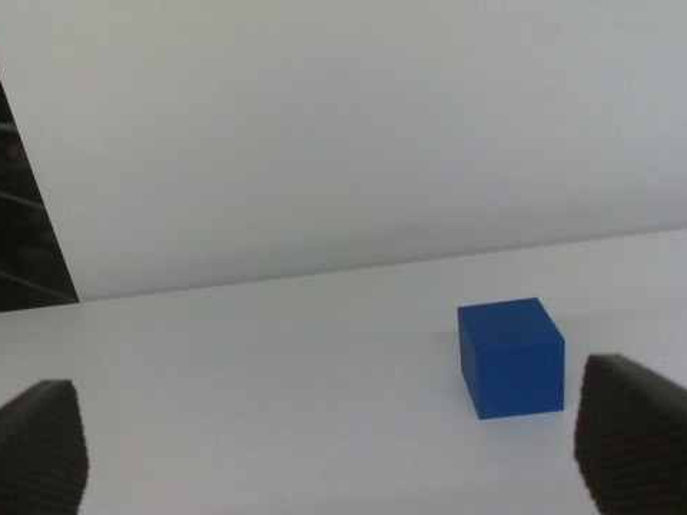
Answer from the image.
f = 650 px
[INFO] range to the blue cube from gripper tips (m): 0.28
